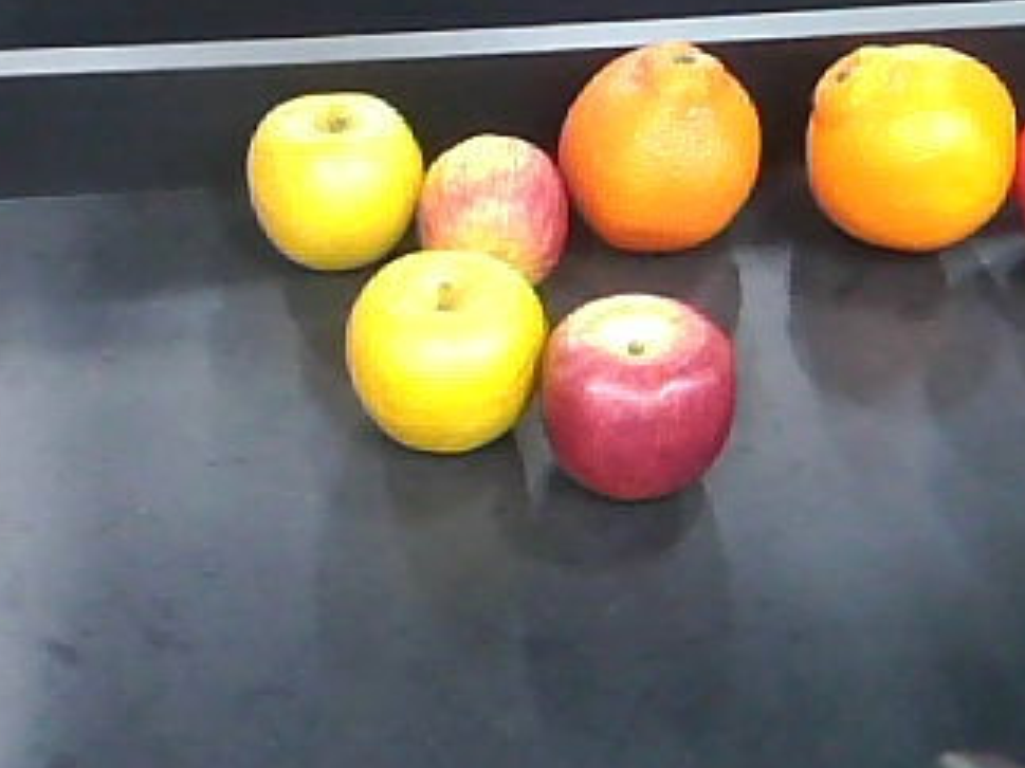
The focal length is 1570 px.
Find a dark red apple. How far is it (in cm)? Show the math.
Position in the image: (636, 366)
Endpoints: (637, 293), (637, 499)
Size in the image = 499 − 293 = 206 px
True size ≈ 8.1 cm
Depth = focal length × true size ÷ size in the image = 1570 × 8.1 ÷ 206 = 61.7 cm
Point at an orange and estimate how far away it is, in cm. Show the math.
Position in the image: (658, 153)
Endpoints: (587, 222), (733, 77)
Size in the image = √((733 − 587)² + (222 − 77)²) = 206 px
True size ≈ 9.0 cm
Depth = focal length × true size ÷ size in the image = 1570 × 9.0 ÷ 206 = 68.6 cm
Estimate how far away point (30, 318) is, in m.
0.71
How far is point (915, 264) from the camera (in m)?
0.74
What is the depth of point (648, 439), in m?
0.59
